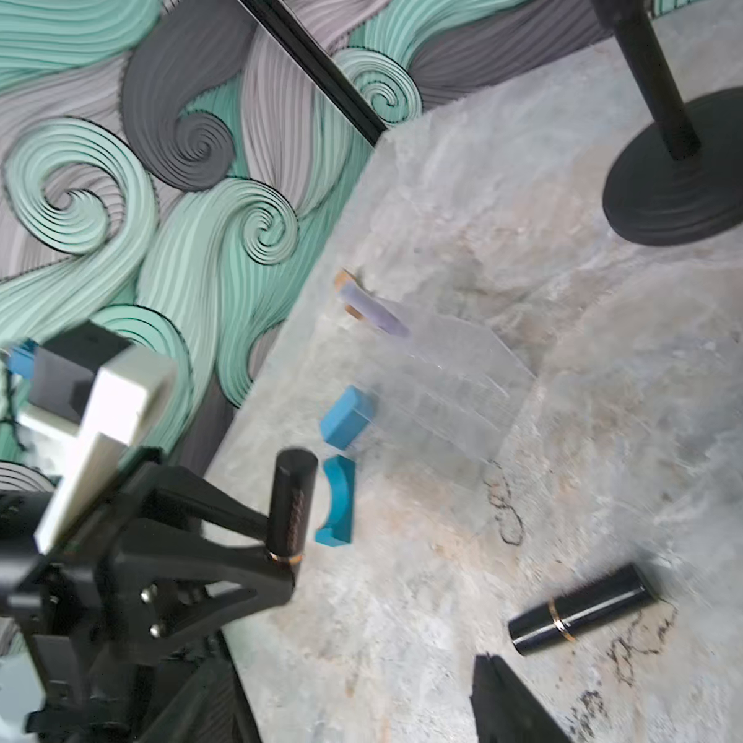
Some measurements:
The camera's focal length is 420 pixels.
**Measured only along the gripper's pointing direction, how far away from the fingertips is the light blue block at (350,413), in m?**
Looks like 0.275 metres.

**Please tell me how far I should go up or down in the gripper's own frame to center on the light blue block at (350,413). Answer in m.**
Move 0.128 metres down.

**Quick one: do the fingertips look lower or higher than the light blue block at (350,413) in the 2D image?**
The fingertips are lower in the 2D image.

